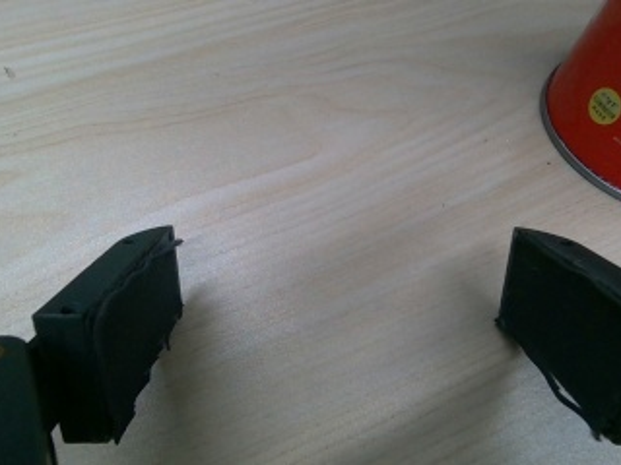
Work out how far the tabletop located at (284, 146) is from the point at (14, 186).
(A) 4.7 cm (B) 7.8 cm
B
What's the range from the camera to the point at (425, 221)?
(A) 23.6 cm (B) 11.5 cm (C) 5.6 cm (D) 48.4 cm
B
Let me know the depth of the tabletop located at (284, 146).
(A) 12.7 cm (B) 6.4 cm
A
